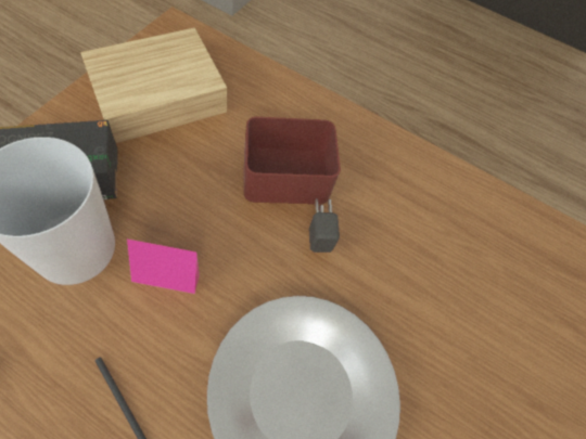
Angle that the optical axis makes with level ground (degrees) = 61°
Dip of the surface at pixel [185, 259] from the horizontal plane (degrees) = 72°
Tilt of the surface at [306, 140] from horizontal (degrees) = 90°
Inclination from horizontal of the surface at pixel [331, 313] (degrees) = 29°
